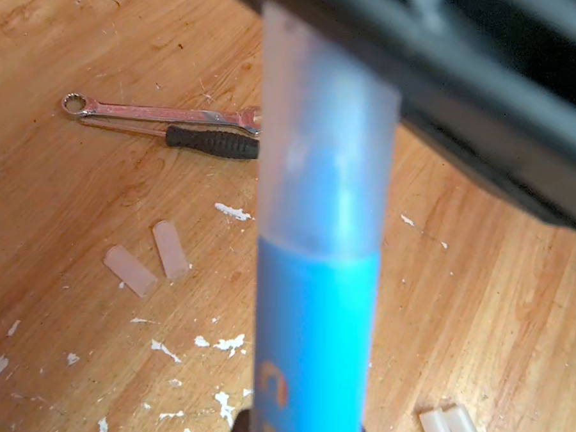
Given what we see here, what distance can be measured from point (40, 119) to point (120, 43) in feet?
0.309

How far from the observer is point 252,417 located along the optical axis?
6.4 centimetres

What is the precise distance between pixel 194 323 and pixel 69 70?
23.0cm

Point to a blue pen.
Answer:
(316, 368)

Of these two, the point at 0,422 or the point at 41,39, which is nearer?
the point at 0,422

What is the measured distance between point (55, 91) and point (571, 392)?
0.448 m

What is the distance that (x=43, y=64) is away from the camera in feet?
1.176

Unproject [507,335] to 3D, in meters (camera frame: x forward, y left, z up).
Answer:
(0.324, -0.161, -0.081)

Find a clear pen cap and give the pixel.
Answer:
(326, 134)

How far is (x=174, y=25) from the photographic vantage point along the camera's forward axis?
15.48 inches

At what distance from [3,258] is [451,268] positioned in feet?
1.063

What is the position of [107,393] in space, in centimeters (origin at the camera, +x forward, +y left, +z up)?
(27.6, 11.2, -10.2)

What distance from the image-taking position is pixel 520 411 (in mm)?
305

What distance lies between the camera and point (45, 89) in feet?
1.147

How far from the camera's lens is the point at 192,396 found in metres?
0.282

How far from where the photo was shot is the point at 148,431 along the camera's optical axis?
27.1 centimetres

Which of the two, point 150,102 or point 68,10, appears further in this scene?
point 68,10

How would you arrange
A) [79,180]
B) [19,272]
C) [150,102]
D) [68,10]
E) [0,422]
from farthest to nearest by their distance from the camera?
1. [68,10]
2. [150,102]
3. [79,180]
4. [19,272]
5. [0,422]

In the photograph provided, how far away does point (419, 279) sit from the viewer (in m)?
0.331
